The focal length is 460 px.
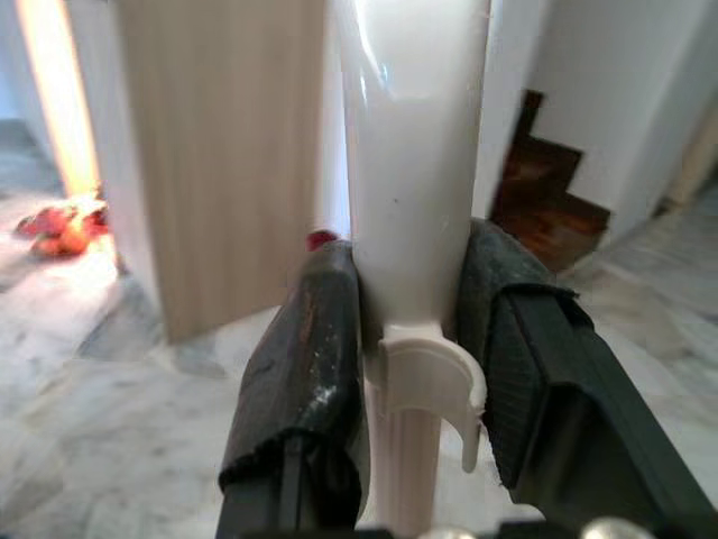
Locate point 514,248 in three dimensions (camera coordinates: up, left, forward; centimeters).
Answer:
(0.3, -2.6, 7.5)

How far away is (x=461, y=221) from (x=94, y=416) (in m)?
1.09

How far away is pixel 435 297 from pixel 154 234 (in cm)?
101.0

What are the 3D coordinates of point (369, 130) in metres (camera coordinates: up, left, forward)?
(0.020, -0.002, 0.069)

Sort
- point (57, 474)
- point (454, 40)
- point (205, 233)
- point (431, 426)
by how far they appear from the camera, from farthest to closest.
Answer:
point (205, 233), point (57, 474), point (431, 426), point (454, 40)

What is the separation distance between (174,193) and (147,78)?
231 millimetres

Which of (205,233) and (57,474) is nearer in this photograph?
(57,474)

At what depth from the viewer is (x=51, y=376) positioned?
1.02 meters

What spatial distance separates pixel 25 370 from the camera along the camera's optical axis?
1030mm

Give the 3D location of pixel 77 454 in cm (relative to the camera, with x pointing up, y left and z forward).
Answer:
(-37.0, 54.9, 88.0)

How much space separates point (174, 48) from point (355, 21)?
36.72 inches

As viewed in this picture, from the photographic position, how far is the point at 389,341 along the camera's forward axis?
74 millimetres

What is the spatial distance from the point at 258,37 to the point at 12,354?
0.92m

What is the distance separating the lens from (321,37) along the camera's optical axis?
100.8 cm

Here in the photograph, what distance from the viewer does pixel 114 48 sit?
0.82 meters

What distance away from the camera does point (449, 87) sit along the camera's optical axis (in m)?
0.07

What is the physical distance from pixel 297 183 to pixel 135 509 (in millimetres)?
776

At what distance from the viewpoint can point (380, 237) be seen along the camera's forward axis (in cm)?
7.4

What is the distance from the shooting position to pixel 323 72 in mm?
1053

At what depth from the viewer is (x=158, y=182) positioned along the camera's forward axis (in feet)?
3.06

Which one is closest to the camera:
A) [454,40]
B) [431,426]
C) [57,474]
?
[454,40]

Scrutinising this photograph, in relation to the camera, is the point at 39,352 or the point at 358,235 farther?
the point at 39,352

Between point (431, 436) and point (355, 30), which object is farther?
point (431, 436)
